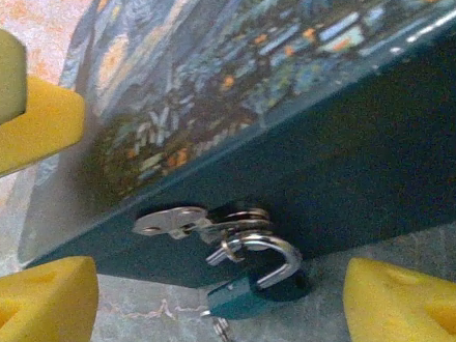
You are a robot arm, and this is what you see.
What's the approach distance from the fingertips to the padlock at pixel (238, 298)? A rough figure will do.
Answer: 0.02 metres
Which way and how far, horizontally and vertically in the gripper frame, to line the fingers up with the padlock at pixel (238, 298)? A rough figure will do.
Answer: right: 0.01 metres and down: 0.03 metres
